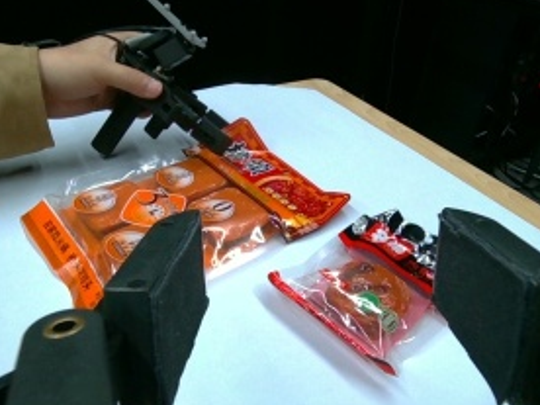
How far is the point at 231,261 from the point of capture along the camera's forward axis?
354 millimetres

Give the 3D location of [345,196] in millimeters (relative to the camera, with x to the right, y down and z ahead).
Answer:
(74, -6, 415)

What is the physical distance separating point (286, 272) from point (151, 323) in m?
0.284

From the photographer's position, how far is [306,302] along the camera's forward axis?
306 mm

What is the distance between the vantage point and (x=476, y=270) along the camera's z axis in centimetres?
8.1

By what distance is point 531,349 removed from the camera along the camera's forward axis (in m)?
0.068

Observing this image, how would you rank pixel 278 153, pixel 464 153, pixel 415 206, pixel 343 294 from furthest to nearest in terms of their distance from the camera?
pixel 464 153 → pixel 278 153 → pixel 415 206 → pixel 343 294

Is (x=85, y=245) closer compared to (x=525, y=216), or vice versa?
(x=85, y=245)

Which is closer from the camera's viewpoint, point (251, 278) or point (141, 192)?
point (251, 278)

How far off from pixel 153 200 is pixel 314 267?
155 mm

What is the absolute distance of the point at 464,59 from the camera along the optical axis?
4.919ft

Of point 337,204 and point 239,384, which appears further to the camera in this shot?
point 337,204

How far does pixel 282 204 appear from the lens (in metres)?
0.410

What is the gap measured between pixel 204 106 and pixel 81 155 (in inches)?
5.84

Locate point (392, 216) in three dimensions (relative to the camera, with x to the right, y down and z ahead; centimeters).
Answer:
(11.3, 1.3, 38.8)

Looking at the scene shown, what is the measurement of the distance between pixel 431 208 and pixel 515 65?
160.2 centimetres

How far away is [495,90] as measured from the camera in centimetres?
163.0

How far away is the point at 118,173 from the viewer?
1.495 ft

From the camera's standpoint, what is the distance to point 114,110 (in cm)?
45.1

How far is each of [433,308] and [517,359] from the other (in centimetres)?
27.1

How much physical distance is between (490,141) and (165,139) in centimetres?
164.8

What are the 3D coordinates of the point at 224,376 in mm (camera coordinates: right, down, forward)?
(-30, 112, 273)

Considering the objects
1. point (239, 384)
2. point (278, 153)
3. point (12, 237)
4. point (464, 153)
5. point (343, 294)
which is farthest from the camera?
point (464, 153)
